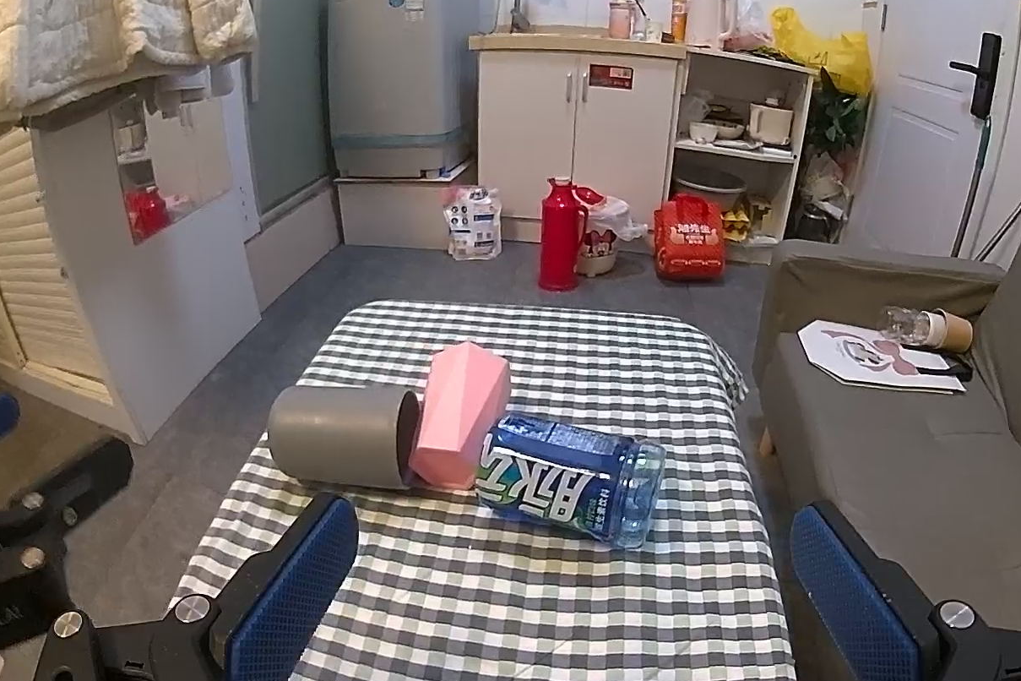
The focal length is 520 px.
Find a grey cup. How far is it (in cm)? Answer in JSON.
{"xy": [342, 436], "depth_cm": 31.9}
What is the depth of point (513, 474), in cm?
30.9
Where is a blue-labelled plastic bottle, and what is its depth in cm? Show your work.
Pixel: (568, 477)
Edges: (478, 461), (656, 500)
Apparent size = sqrt((656 - 478)^2 + (500 - 461)^2) = 182 px
Physical size: about 11.0 cm
Depth = focal length * physical size / apparent size = 520 * 11.0 / 182 = 31.4 cm
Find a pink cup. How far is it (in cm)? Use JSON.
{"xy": [458, 416], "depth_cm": 34.9}
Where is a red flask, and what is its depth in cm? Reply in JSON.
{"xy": [556, 232], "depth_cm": 158.8}
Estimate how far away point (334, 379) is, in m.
0.451
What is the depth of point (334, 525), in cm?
9.6
